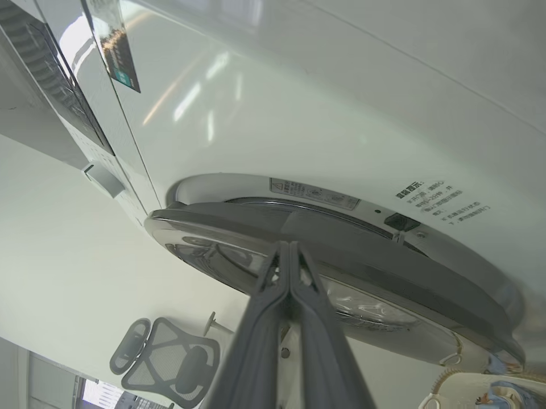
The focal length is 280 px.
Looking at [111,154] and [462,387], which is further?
[462,387]

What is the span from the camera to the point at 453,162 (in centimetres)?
13.7

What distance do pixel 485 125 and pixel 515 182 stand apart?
0.034 m

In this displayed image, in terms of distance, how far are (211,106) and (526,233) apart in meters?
0.202

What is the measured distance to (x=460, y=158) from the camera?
0.453 ft

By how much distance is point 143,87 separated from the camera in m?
0.183

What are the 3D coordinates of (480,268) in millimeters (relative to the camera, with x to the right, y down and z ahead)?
(158, 49, 207)

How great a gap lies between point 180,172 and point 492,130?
0.236 m

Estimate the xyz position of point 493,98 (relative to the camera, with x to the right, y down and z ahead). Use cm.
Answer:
(12.4, -6.0, 15.2)

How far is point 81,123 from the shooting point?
0.275 m

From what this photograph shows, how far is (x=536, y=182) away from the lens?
0.476 ft

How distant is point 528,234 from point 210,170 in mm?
222

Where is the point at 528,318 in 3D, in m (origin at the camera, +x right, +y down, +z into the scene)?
(0.245, 0.110, 0.256)

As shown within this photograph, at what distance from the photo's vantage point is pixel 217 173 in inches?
9.40

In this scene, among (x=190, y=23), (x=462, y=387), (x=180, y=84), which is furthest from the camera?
(x=462, y=387)

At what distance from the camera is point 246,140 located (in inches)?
7.42

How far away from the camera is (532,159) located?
0.489 feet

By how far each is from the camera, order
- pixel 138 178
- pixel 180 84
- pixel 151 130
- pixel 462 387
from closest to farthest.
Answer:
pixel 180 84 < pixel 151 130 < pixel 138 178 < pixel 462 387

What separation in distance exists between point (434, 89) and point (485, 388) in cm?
54.9

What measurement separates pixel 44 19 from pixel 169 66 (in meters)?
0.089

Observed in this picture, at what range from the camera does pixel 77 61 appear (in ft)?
0.623

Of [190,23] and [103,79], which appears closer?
[190,23]
